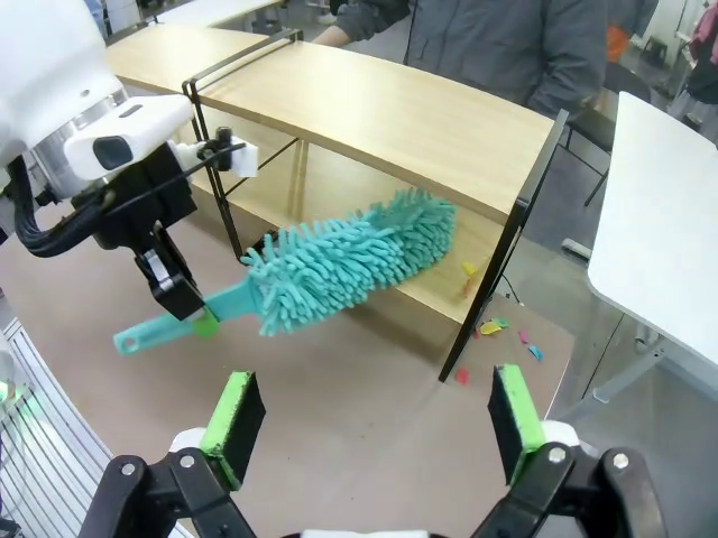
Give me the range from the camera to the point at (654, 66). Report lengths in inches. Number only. 115.6
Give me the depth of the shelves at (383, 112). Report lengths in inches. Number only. 16.1
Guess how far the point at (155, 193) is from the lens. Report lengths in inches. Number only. 10.6
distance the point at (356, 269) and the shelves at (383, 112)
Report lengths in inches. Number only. 6.7
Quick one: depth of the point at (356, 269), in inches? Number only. 16.4
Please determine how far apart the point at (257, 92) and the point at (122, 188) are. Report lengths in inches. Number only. 9.9
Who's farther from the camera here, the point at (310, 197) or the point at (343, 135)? point at (310, 197)
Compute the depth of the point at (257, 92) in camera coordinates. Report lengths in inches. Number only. 17.3
